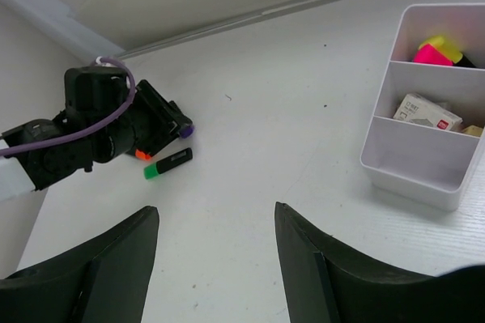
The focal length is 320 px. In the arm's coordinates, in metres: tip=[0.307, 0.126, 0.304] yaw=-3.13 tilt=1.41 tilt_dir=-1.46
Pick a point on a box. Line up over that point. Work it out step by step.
Box: at (420, 172)
Going straight down, the gripper lands at: (355, 290)
Offset right in the picture ~ 0.097 m
Offset up in the picture ~ 0.118 m
Picture right, in the arm's axes = (cos(yaw), sin(yaw)) = (cos(-3.13), sin(-3.13)) = (-1.000, -0.012)
Picture up, in the arm's axes = (-sin(yaw), cos(yaw)) = (0.012, -1.000)
Move = offset right * picture right + offset up * picture up = 0.097 * (-1.000, -0.012) + 0.118 * (0.012, -1.000) = (-0.096, -0.119) m
Goal = tip + move = (0.307, 0.126) + (-0.096, -0.119) = (0.211, 0.007) m
Length of the move = sqrt((-0.096)**2 + (-0.119)**2) = 0.153 m
Lined up before moving (within 0.02 m)? 0.153 >= 0.02, so no
